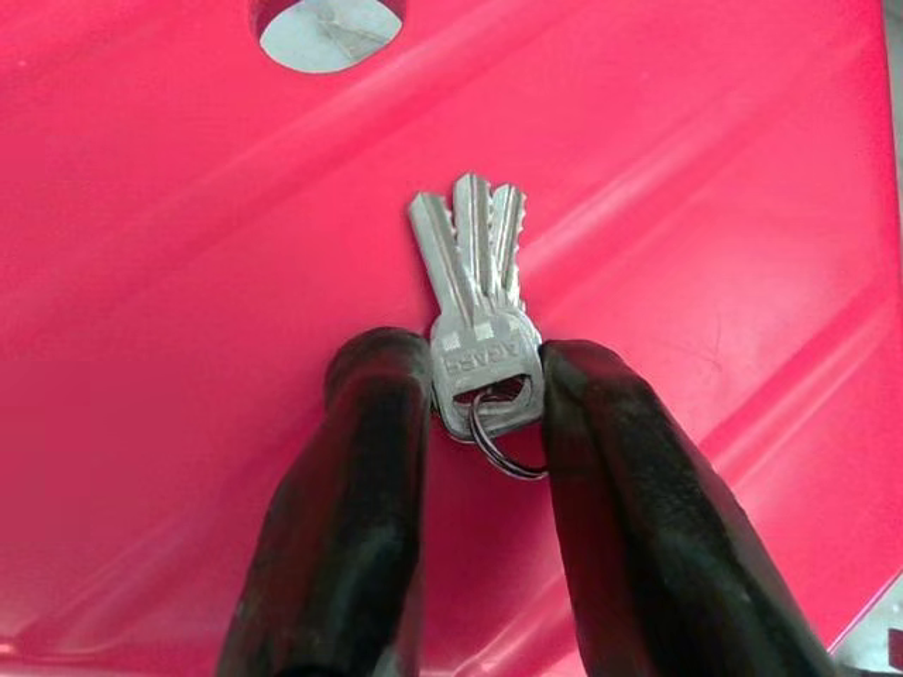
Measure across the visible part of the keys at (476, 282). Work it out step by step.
Actual span ≈ 4.9 cm
Edge pixels: (462, 177), (498, 435)
Span in pixels = sqrt((498 - 462)^2 + (435 - 177)^2) = 260 px
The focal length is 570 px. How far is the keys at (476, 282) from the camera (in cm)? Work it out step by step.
Depth = focal length * actual span / span in pixels = 570 * 4.9 / 260 = 10.7 cm
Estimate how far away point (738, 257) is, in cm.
11.8
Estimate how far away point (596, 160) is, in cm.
11.8
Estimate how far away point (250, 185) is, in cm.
10.6
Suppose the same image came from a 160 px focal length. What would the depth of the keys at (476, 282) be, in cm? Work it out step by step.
Depth = focal length * actual span / span in pixels = 160 * 4.9 / 260 = 3.0 cm
